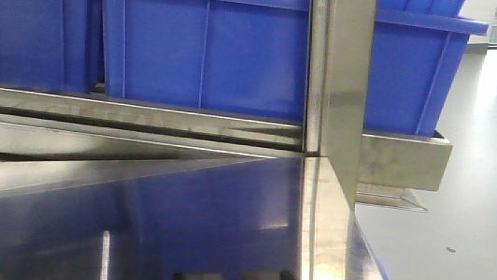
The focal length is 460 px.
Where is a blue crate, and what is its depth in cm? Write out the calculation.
Pixel: (419, 49)
Opposite edges: (418, 134), (432, 15)
Apparent size = √((432 - 418)² + (134 - 15)²) = 120 px
Real size ≈ 13.8 cm
Depth = focal length × real size / apparent size = 460 × 13.8 / 120 = 52.9 cm
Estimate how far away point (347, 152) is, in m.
0.526
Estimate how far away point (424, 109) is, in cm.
55.3
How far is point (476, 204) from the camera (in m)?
2.205
